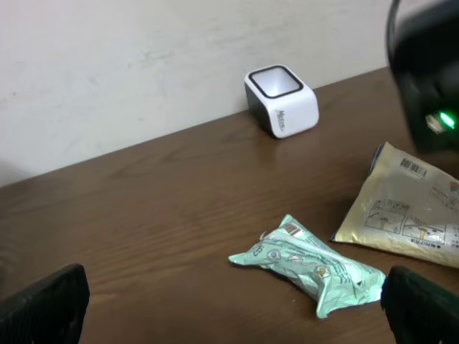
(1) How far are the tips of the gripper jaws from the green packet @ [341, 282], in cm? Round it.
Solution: 18 cm
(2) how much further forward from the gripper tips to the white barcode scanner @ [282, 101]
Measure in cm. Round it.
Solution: 41 cm
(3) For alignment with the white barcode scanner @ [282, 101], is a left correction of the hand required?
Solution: No
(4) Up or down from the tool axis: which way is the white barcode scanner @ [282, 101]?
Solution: Down
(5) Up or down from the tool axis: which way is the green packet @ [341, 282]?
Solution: Down
